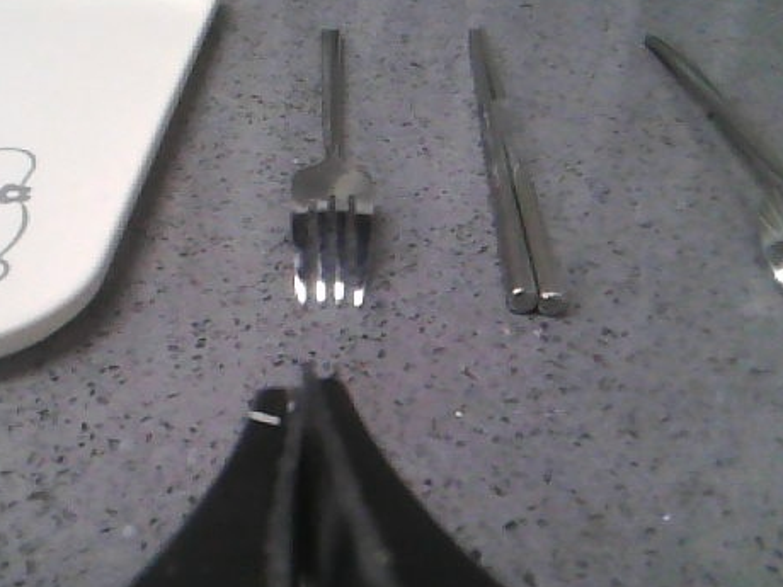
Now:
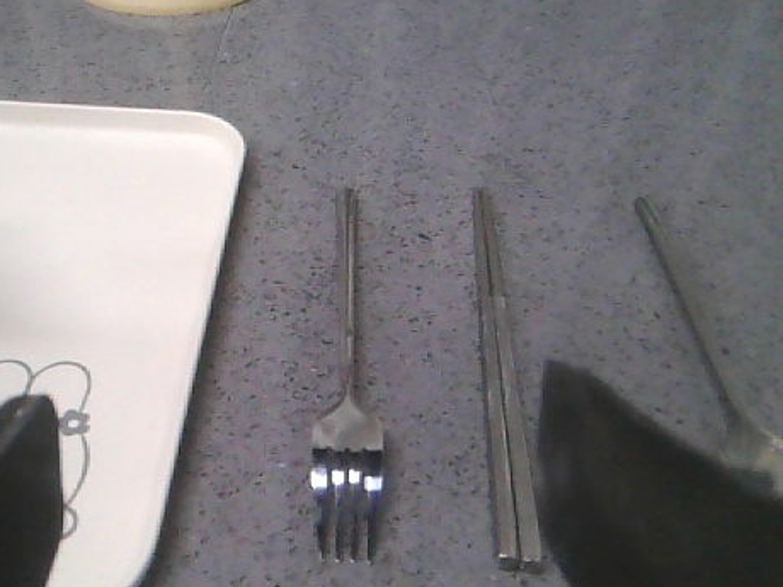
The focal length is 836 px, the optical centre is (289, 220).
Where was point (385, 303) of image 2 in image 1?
[374, 111]
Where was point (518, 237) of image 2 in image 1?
[520, 65]
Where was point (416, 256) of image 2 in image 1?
[408, 78]
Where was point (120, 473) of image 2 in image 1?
[63, 235]
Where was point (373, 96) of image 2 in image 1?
out of view
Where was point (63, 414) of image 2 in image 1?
[1, 187]
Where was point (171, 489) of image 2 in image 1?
[123, 249]
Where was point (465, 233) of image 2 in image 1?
[462, 63]
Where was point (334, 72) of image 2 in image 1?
out of view
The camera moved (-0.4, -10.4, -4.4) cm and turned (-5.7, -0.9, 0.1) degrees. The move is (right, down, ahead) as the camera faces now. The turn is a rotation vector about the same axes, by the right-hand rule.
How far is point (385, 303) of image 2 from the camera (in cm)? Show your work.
Same point in image 1: (374, 111)
Lens distortion: small
With the camera's turn undone = (374, 111) rotated by (5.7, 0.9, -0.1) degrees = (389, 25)
Parallax in y = 25 - 303 = -278 px
Pixels from centre = 25 - 220 = -195 px
Depth = (focal length · move down - pixels from centre · move ahead) / parallax = (836 · (-10.4) - (-195) · (-4.4)) / (-278) = (-8694.4 - 858) / (-278) = -9552.4 / (-278) = 34.4 cm
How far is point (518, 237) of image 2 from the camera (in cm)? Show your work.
Same point in image 1: (520, 65)
Lens distortion: small
With the camera's turn undone = (520, 65) rotated by (5.7, 0.9, -0.1) degrees = (540, -24)
Parallax in y = -24 - 237 = -261 px
Pixels from centre = -24 - 220 = -244 px
Depth = (focal length · move down - pixels from centre · move ahead) / parallax = (836 · (-10.4) - (-244) · (-4.4)) / (-261) = (-8694.4 - 1073.6) / (-261) = -9768 / (-261) = 37.4 cm
